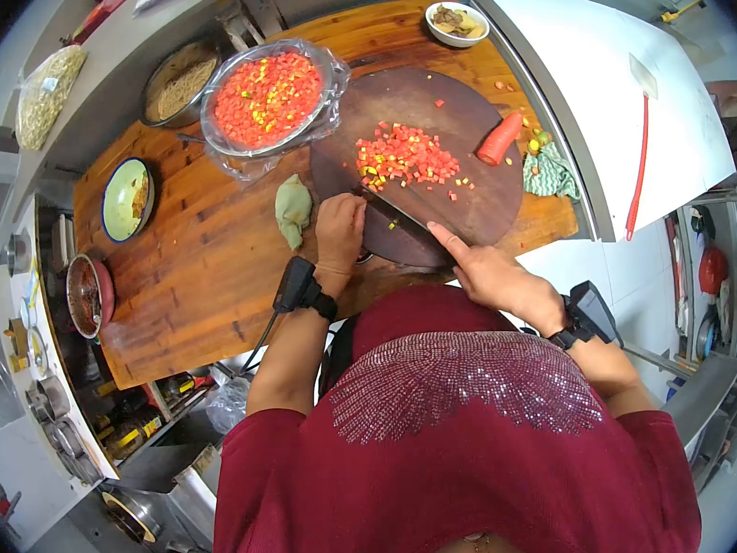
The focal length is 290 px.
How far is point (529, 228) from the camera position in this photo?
1.521ft

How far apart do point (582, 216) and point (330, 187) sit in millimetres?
489

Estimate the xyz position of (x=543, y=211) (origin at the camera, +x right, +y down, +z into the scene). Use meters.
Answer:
(0.325, -0.124, 0.459)

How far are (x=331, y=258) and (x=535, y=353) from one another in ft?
0.919

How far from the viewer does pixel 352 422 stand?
176 mm

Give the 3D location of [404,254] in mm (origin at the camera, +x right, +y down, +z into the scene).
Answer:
(54, -34, 436)

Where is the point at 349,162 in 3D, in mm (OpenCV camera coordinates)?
(-31, -177, 426)

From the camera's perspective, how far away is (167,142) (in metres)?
0.473

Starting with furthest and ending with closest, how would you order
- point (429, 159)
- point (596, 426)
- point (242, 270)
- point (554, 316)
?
1. point (242, 270)
2. point (429, 159)
3. point (554, 316)
4. point (596, 426)

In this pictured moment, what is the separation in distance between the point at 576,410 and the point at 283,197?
0.463 meters

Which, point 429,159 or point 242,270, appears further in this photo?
point 242,270

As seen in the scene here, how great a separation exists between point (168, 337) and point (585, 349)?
0.717m

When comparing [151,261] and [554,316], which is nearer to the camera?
[554,316]

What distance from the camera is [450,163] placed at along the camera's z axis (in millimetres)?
405

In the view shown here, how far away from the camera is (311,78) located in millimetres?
388

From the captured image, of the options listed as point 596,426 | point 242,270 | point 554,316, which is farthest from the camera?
point 242,270

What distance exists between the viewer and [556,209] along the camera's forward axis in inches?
17.96

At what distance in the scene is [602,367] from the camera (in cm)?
22.9

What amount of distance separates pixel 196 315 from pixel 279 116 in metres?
0.399

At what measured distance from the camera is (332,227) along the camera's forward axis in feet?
1.252

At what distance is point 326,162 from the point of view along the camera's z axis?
16.92 inches

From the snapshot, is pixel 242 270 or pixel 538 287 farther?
pixel 242 270

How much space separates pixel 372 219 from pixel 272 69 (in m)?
0.315
